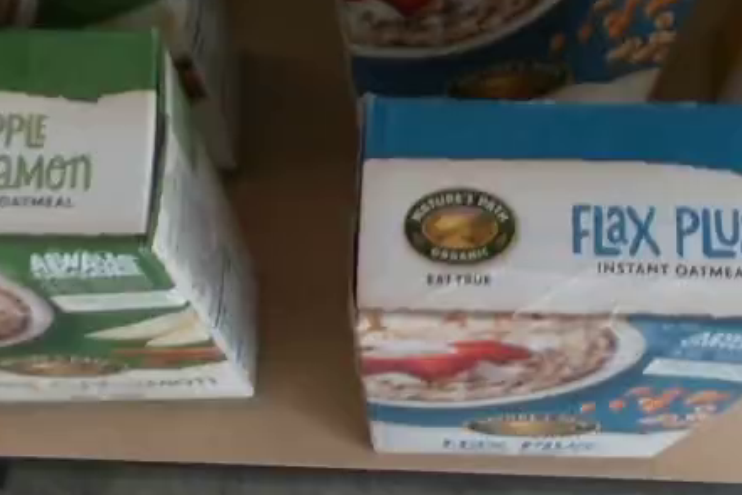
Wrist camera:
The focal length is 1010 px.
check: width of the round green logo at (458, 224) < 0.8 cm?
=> Nope
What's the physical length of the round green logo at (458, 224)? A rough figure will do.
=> 3 cm
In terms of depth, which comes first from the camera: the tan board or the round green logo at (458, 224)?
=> The round green logo
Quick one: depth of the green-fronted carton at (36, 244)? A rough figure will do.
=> 27 cm
